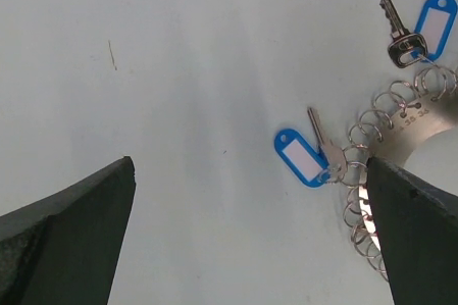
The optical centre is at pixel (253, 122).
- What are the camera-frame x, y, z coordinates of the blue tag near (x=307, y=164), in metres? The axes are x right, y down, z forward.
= (0.039, 0.031, 0.290)
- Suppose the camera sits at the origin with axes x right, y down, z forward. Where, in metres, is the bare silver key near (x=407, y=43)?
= (0.108, -0.055, 0.277)
